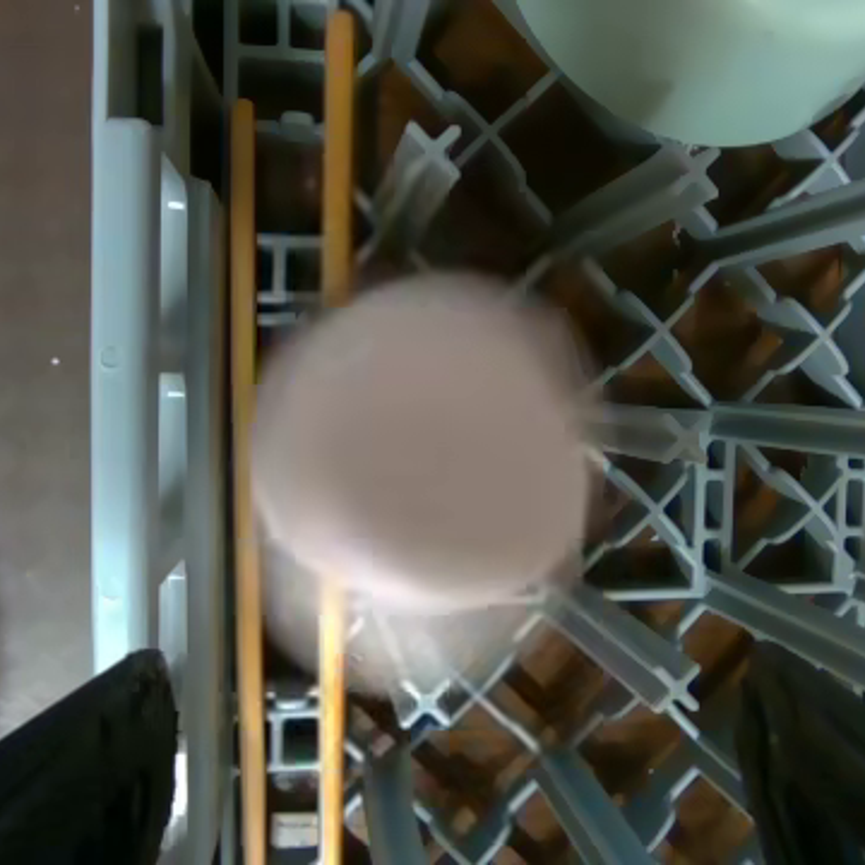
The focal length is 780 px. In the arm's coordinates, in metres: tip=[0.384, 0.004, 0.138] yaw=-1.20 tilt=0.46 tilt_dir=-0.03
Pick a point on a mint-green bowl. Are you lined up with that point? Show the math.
Mint-green bowl: pixel (714, 61)
Going straight down, the gripper lands at: (397, 626)
Error right in the image ~ 0.072 m
Error up in the image ~ 0.115 m
Image right, in the arm's axes = (cos(yaw), sin(yaw)) = (cos(-1.20), sin(-1.20)) = (0.362, -0.932)
Image up, in the arm's axes = (-sin(yaw), cos(yaw)) = (0.932, 0.362)
Move = error right * image right + error up * image up = 0.072 * (0.362, -0.932) + 0.115 * (0.932, 0.362) = (0.133, -0.025) m
New position = tip + move = (0.384, 0.004) + (0.133, -0.025) = (0.517, -0.021) m
Length of the move = sqrt(0.133**2 + (-0.025)**2) = 0.135 m
Lined up (within 0.02 m)? 0.135 >= 0.02, so no
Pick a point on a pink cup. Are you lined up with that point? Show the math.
Pink cup: pixel (428, 445)
Going straight down, the gripper lands at: (397, 626)
Error right in the image ~ 0.005 m
Error up in the image ~ 0.031 m
Image right, in the arm's axes = (cos(yaw), sin(yaw)) = (cos(-1.20), sin(-1.20)) = (0.362, -0.932)
Image up, in the arm's axes = (-sin(yaw), cos(yaw)) = (0.932, 0.362)
Move = error right * image right + error up * image up = 0.005 * (0.362, -0.932) + 0.031 * (0.932, 0.362) = (0.031, 0.007) m
New position = tip + move = (0.384, 0.004) + (0.031, 0.007) = (0.415, 0.011) m
Length of the move = sqrt(0.031**2 + 0.007**2) = 0.032 m
Lined up (within 0.02 m)? 0.032 >= 0.02, so no
